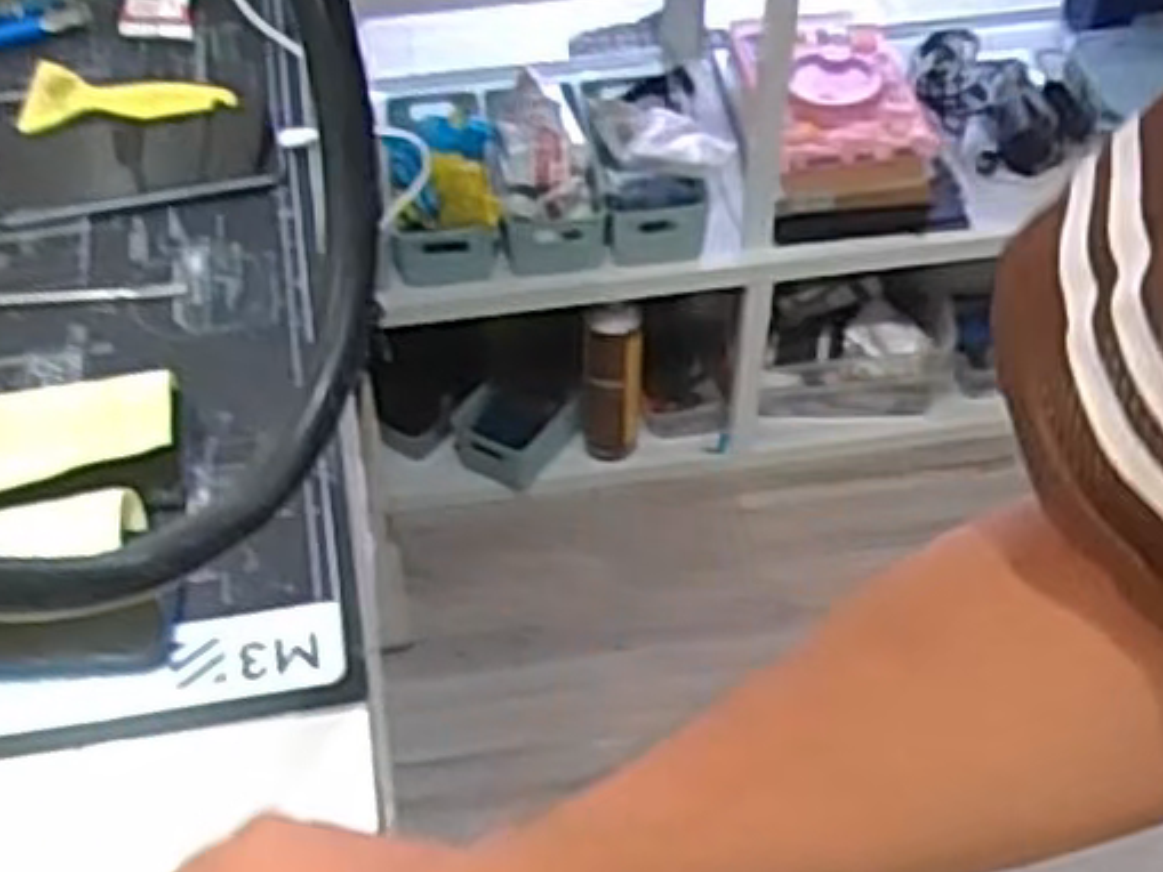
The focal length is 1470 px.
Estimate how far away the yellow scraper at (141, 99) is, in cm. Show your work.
Endpoints: (16, 120), (236, 95)
True size ≈ 13.0 cm
Size in pixels = √((236 - 16)² + (120 - 95)²) = 221 px
Depth = focal length × true size / size in pixels = 1470 × 13.0 / 221 = 86.5 cm
